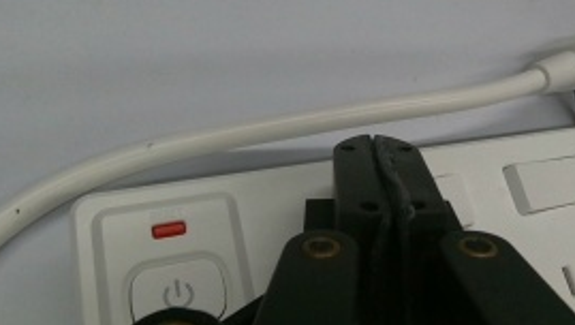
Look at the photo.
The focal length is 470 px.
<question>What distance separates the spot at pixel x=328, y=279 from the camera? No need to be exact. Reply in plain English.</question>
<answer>The spot at pixel x=328, y=279 is at a depth of 0.07 metres.</answer>
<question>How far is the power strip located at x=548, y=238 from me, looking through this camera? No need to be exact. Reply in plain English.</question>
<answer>The distance from the camera to the power strip located at x=548, y=238 comes out to 0.11 metres.</answer>
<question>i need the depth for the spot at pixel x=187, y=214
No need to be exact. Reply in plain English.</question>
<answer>The spot at pixel x=187, y=214 appears at a camera distance of 0.10 metres.</answer>
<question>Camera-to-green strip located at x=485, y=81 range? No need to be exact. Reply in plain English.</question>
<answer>I don't see a green strip.</answer>
